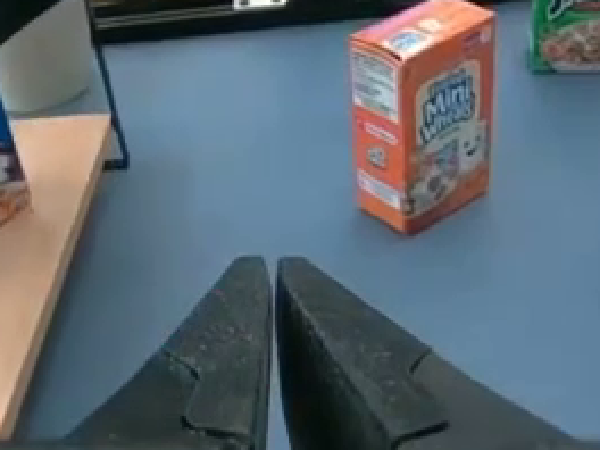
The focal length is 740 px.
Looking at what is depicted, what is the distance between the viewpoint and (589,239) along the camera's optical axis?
0.45m

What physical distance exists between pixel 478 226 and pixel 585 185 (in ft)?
0.26

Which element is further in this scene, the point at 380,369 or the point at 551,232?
the point at 551,232

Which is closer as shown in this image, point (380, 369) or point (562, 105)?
point (380, 369)

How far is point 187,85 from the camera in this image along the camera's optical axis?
605 mm

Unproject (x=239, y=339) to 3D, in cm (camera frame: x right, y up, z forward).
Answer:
(-0.6, -1.2, 7.8)

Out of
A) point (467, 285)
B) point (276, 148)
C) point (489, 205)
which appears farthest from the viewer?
point (276, 148)

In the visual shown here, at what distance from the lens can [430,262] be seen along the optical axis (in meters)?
0.44

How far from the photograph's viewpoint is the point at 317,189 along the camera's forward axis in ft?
1.62

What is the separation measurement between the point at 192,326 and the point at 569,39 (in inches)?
21.36

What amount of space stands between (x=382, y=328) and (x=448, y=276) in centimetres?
35.5

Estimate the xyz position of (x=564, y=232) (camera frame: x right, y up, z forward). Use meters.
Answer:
(0.151, -0.003, 0.449)

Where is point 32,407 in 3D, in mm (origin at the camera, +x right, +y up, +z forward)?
(-139, -95, 376)

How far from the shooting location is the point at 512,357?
0.39 meters

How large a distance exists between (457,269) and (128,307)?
0.19 metres

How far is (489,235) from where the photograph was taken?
453mm

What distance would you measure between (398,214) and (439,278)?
4.5cm

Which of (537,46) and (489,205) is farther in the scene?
(537,46)

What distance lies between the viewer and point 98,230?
18.72 inches

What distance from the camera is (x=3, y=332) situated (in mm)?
358

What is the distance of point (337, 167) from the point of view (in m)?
0.51

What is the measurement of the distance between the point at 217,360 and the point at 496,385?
32.6cm

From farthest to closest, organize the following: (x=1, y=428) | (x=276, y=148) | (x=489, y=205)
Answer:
(x=276, y=148), (x=489, y=205), (x=1, y=428)
